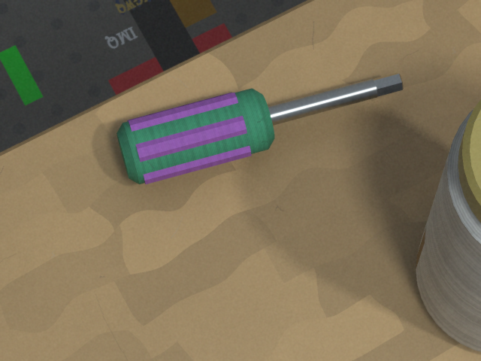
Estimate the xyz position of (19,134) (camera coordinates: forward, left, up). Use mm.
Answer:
(1610, 189, 39)

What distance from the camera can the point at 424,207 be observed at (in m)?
0.681

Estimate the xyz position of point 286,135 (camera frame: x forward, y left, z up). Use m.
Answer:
(0.690, -0.017, 0.016)

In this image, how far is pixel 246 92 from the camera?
673 mm

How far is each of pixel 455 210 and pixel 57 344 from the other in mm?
171

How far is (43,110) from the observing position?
161.7 cm

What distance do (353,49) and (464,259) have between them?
14.1 centimetres

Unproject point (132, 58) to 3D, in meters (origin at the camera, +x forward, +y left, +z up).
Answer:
(1.633, 0.094, 0.106)

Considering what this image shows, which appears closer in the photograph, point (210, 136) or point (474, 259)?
point (474, 259)

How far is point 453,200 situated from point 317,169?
127 mm

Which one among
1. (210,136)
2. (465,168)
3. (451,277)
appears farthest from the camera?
(210,136)

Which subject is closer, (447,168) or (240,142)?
(447,168)

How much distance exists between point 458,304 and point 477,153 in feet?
0.293

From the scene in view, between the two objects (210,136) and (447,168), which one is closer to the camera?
(447,168)

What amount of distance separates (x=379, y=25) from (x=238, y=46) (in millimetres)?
53

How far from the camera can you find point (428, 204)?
682 mm

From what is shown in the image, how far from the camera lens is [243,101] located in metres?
0.670

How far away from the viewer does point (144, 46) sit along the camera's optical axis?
1637mm

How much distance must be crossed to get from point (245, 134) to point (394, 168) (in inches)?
2.32

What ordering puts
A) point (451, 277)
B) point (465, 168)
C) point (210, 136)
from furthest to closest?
point (210, 136), point (451, 277), point (465, 168)

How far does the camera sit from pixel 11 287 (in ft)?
2.202

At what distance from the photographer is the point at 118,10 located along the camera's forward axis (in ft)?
5.406

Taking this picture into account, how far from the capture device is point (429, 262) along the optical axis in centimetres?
63.0
